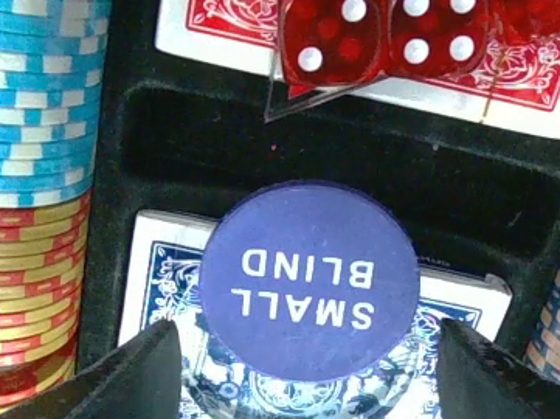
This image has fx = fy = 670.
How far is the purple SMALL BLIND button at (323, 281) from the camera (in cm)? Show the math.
True span ≈ 4.7 cm
Edge pixels: (200, 281), (419, 281)
Span in the image = 419 − 200 = 219 px
Distance from the camera = focal length × true span / span in the image = 670 × 4.7 / 219 = 14.4 cm
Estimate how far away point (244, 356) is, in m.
0.150
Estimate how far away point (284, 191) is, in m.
0.135
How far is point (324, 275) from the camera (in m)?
0.142
